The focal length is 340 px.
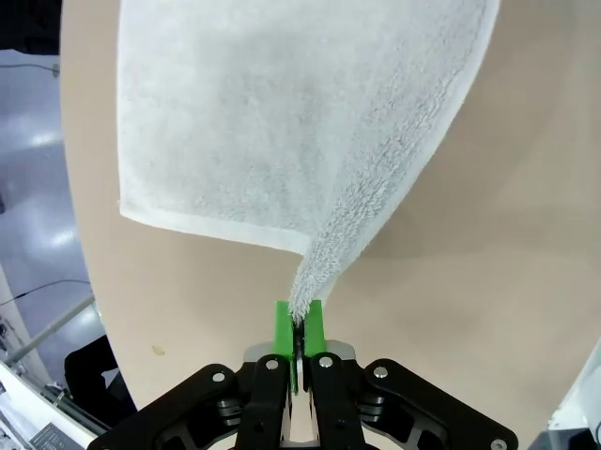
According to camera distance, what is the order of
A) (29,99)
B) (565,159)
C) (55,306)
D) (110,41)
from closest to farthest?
(565,159) → (110,41) → (29,99) → (55,306)

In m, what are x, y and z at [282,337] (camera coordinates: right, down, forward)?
(-0.006, 0.039, 0.123)

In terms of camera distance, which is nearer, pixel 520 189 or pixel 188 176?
pixel 520 189

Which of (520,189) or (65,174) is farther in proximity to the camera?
(65,174)

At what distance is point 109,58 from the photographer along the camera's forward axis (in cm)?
26.7

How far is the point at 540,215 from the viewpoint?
0.213m

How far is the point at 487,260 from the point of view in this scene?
0.239m

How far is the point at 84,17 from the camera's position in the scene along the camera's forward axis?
0.841 feet

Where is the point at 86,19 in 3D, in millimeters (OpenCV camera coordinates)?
(-222, -223, 257)

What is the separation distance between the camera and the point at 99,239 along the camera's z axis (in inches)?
14.02

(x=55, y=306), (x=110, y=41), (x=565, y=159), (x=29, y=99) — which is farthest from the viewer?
(x=55, y=306)

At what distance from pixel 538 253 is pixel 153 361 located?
0.460 meters

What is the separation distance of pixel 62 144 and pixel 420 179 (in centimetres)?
189.4

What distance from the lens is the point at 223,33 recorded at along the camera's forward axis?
22.9 cm

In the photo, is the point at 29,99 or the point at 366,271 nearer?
the point at 366,271

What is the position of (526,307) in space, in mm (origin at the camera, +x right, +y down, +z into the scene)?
(195, 65, 241)

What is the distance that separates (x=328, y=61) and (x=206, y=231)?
0.589 feet

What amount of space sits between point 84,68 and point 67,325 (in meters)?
2.509

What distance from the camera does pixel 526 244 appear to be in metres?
0.224

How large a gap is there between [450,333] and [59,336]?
2.937m

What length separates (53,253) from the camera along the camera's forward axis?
71.56 inches

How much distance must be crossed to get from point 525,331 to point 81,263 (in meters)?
2.127

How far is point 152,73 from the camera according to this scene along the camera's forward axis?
10.15 inches
